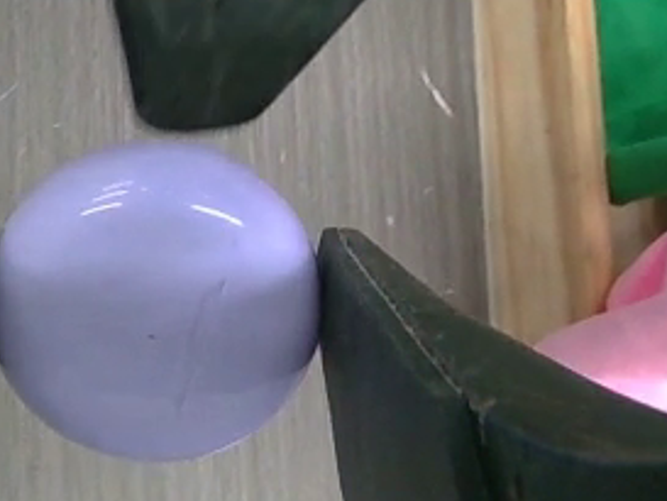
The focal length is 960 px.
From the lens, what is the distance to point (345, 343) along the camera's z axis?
127mm

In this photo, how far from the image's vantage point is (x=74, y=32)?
314 millimetres

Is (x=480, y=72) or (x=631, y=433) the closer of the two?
(x=631, y=433)

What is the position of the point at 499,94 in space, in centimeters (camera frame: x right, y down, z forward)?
(7.0, -6.8, 42.3)

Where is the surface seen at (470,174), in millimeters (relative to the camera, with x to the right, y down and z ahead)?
(57, -33, 428)

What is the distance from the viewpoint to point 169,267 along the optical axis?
0.13m

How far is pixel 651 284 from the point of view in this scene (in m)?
0.35

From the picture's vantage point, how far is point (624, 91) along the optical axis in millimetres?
456

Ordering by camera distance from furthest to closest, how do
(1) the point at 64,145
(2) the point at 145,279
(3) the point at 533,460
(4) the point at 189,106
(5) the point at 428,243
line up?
(5) the point at 428,243, (1) the point at 64,145, (2) the point at 145,279, (4) the point at 189,106, (3) the point at 533,460

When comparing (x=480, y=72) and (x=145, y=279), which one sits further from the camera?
(x=480, y=72)

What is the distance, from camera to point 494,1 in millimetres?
423

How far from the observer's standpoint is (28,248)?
0.420ft

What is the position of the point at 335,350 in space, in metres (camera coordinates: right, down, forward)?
(0.000, 0.013, 0.136)

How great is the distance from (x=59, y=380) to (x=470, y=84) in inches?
12.81

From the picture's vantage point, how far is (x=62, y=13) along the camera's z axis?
312 millimetres

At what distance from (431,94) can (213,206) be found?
0.975 feet

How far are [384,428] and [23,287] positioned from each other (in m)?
0.05

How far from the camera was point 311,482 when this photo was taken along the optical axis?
1.218ft

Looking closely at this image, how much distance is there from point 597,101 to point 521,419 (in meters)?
0.34

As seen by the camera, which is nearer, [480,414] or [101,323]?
[480,414]

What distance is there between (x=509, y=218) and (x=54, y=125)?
0.658ft

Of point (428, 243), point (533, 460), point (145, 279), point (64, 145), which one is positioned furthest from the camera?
point (428, 243)

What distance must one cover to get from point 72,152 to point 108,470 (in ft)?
0.35
